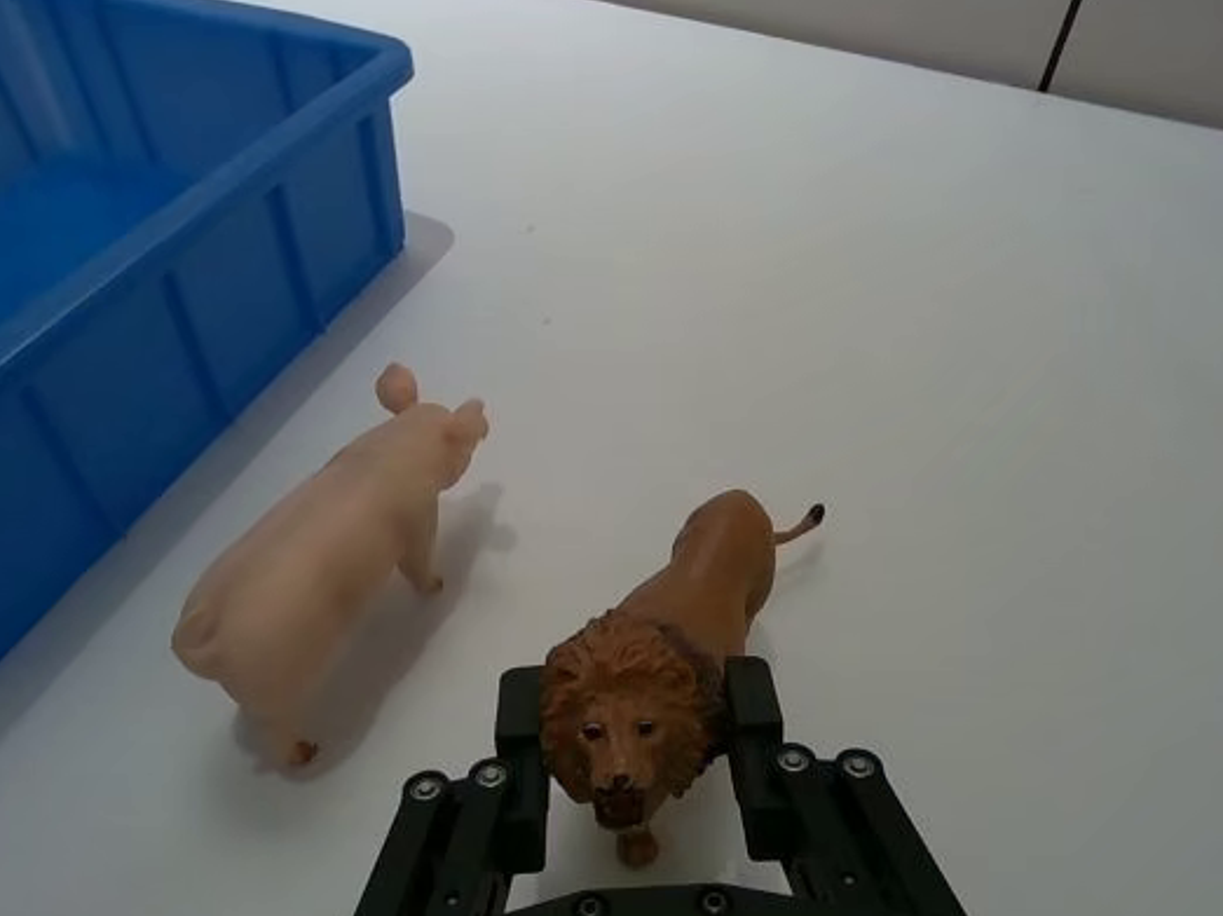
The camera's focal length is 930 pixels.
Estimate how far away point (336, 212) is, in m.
0.30
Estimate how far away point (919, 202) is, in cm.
38.0
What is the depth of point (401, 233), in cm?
33.9
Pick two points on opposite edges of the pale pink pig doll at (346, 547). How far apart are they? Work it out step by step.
True span ≈ 8.3 cm
Opposite edges: (234, 698), (450, 410)
Apparent span = √((450 − 234)² + (698 − 410)²) = 360 px
